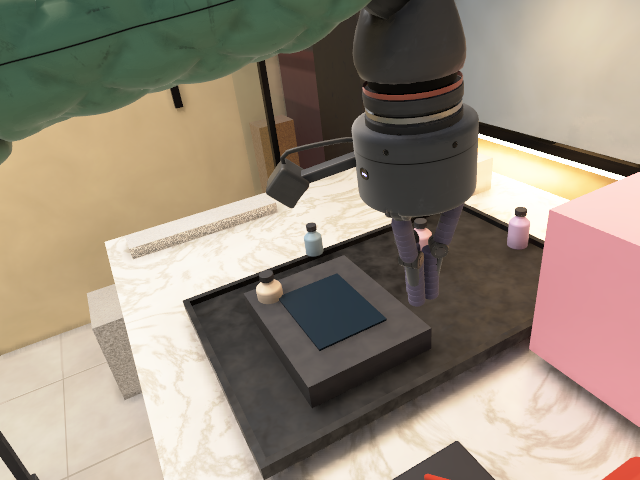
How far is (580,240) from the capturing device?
2.524 feet

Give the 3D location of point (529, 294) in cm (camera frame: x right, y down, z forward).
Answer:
(48.6, 12.7, 109.1)

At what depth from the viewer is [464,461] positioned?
713 mm

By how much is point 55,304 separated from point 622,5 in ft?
9.095

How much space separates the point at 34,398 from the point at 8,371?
0.315 m

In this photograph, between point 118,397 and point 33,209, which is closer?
point 118,397

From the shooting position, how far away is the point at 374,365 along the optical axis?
91.1cm

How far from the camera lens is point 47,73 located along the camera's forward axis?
0.209 meters

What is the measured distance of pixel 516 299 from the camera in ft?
3.546

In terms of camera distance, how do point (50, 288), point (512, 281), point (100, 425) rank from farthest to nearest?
1. point (50, 288)
2. point (100, 425)
3. point (512, 281)

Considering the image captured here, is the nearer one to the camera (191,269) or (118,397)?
(191,269)

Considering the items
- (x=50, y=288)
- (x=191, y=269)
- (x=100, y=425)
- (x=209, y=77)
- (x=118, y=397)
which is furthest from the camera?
(x=50, y=288)

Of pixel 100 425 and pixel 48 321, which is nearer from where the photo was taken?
pixel 100 425

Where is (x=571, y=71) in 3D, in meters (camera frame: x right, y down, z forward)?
(0.830, -0.556, 1.551)

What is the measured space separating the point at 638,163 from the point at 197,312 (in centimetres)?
138.6

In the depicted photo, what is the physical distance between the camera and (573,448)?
79.7 cm

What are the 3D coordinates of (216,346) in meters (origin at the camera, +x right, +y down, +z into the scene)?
(-0.233, 0.239, 1.056)

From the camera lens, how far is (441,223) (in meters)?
0.352

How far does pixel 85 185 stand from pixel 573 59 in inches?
86.32

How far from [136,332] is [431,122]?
1.108 meters

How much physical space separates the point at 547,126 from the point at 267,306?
126.5cm

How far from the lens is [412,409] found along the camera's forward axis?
2.962 feet

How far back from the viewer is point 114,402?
2.119m
